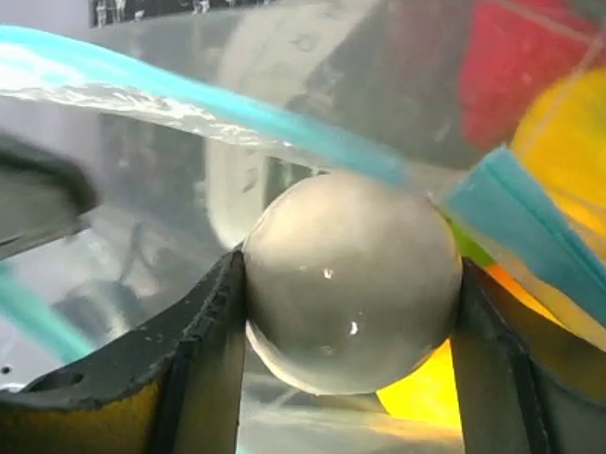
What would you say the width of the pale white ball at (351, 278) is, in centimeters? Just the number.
4.7
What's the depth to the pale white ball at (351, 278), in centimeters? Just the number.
12.3
